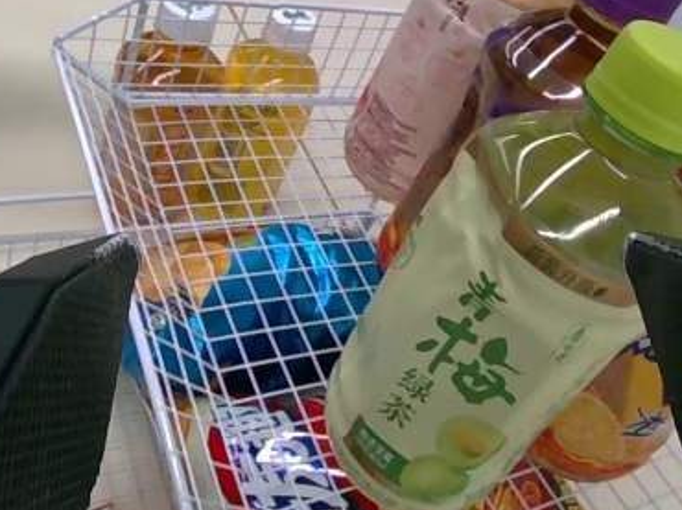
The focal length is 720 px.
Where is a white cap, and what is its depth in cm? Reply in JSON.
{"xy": [288, 28], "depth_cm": 40.6}
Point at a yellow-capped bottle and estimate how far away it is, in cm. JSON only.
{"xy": [251, 144], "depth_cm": 40.8}
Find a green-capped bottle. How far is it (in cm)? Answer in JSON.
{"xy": [502, 306], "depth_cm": 17.8}
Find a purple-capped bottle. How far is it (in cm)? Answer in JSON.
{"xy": [539, 57], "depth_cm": 23.7}
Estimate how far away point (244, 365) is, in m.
0.314
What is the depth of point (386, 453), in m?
0.223
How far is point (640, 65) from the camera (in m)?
0.158
